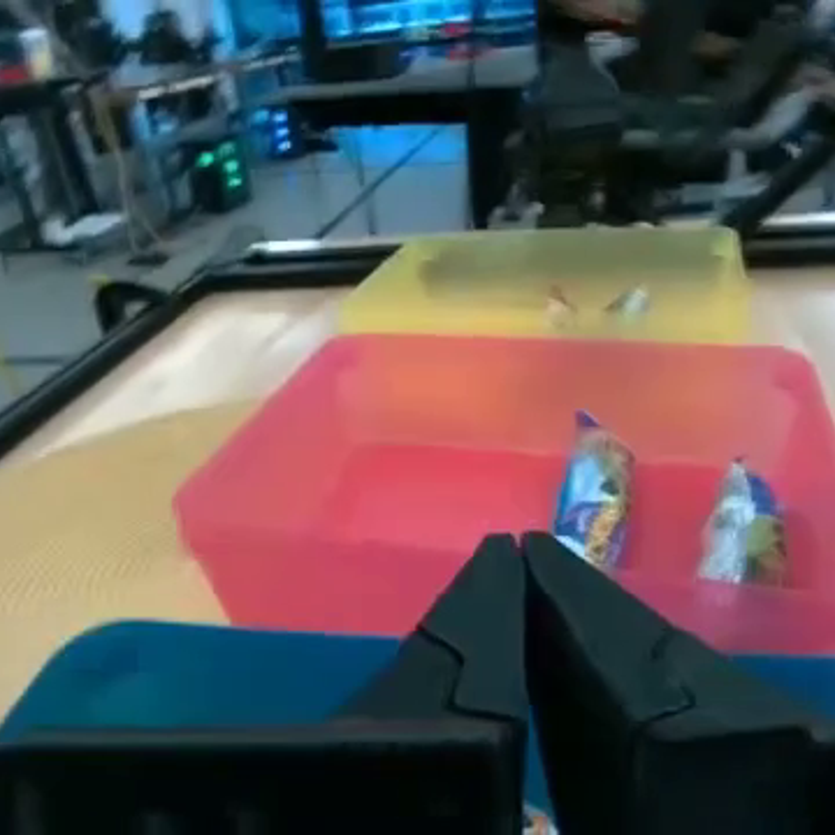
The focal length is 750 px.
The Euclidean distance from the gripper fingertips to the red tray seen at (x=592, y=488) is 25.9 centimetres.
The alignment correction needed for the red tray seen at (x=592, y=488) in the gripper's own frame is 6.1 centimetres to the right and 9.5 centimetres down.
